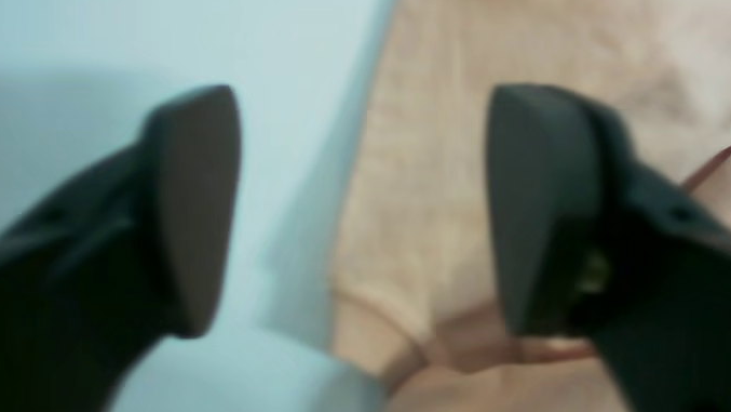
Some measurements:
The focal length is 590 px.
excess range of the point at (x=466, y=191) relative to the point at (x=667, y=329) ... 0.114 meters.
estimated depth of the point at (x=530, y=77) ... 0.181 meters.
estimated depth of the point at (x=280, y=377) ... 0.221 meters.
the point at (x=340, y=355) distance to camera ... 0.205 meters.
